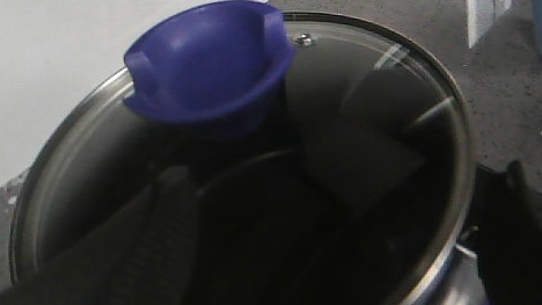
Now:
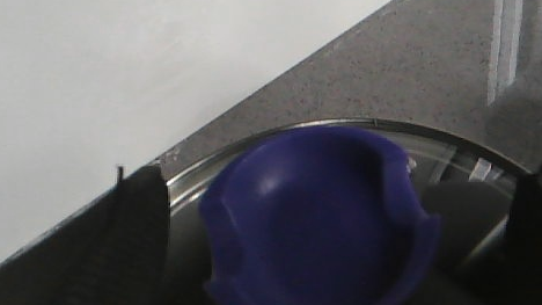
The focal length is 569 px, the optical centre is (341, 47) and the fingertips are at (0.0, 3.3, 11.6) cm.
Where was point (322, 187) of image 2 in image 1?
[220, 42]
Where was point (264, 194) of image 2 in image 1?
[175, 48]
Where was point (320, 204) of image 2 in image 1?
[217, 53]
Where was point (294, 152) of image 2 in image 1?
[200, 20]
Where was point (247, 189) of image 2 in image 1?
[161, 46]
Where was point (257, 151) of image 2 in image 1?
[171, 21]
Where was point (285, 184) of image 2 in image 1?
[191, 42]
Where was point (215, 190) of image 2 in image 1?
[136, 46]
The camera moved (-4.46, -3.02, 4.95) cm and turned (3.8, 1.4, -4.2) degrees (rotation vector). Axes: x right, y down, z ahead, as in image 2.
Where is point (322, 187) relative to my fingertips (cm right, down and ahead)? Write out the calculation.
In image 1: (220, 42)
Lens distortion: small
Corrected for the turn = (220, 42) rotated by (-3.8, -1.4, 4.2) degrees = (205, 70)
Disparity in x = 205 − 322 = -117 px
Pixels from centre = 205 − 341 = -136 px
Depth = (focal length × move right − pixels from centre × move ahead) ÷ disparity = (569 × (-4.46) − (-136) × 4.95) ÷ (-117) = (-2537.74 − (-673.2)) ÷ (-117) = -1864.54 ÷ (-117) = 15.9 cm
Right of the camera = (x − centre x) × depth ÷ focal length = (322 − 341) × 15.9 ÷ 569 = -0.5 cm
Down from the camera = (y − centre y) × depth ÷ focal length = (187 − 47) × 15.9 ÷ 569 = 3.9 cm
From the fingertips = (right, down, depth) − fingertips = (-0.5, 3.9, 15.9) − (0.0, 3.3, 11.6) = (-0.5, 0.6, 4.3) cm
If I closed now, would that point be between the fingertips? no
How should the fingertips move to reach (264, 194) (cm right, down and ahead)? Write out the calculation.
In image 1: (175, 48)
Lens distortion: small
Corrected for the turn = (175, 48) rotated by (-3.8, -1.4, 4.2) degrees = (159, 73)
Disparity in y = 73 − 194 = -121 px
Pixels from centre = 73 − 47 = 26 px
Depth = (focal length × move down − pixels from centre × move ahead) ÷ disparity = (569 × (-3.02) − 26 × 4.95) ÷ (-121) = (-1718.38 − 128.7) ÷ (-121) = -1847.08 ÷ (-121) = 15.3 cm
Right of the camera = (x − centre x) × depth ÷ focal length = (264 − 341) × 15.3 ÷ 569 = -2.1 cm
Down from the camera = (y − centre y) × depth ÷ focal length = (194 − 47) × 15.3 ÷ 569 = 4.0 cm
From the fingertips = (right, down, depth) − fingertips = (-2.1, 4.0, 15.3) − (0.0, 3.3, 11.6) = (-2.1, 0.7, 3.7) cm
If I closed now, would that point be between the fingertips? no
